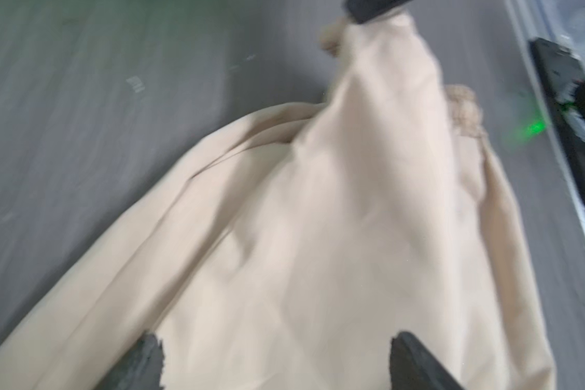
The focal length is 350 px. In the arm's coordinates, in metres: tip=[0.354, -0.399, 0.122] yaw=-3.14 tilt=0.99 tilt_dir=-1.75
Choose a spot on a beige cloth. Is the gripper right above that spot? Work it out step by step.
Beige cloth: pixel (329, 228)
Spot straight below the gripper: (221, 360)
Gap right in the picture: about 0.052 m
Gap up in the picture: about 0.059 m
Picture right, in the arm's axes = (cos(yaw), sin(yaw)) = (cos(-3.14), sin(-3.14)) = (-1.000, -0.002)
Picture up, in the arm's axes = (-sin(yaw), cos(yaw)) = (0.002, -1.000)
Move = gap right * picture right + gap up * picture up = 0.052 * (-1.000, -0.002) + 0.059 * (0.002, -1.000) = (-0.052, -0.059) m
Target = tip + move = (0.354, -0.399) + (-0.052, -0.059) = (0.302, -0.458) m
Length of the move = sqrt((-0.052)^2 + (-0.059)^2) = 0.079 m
Lined up (within 0.02 m)? 0.079 >= 0.02, so no
